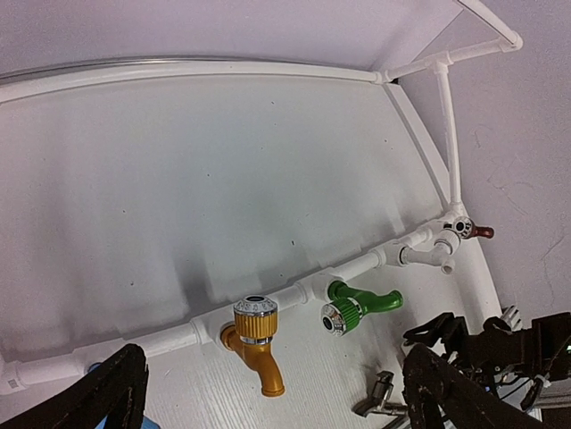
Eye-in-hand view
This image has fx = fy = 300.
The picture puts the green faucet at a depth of 11.9 in.
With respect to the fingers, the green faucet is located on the right.
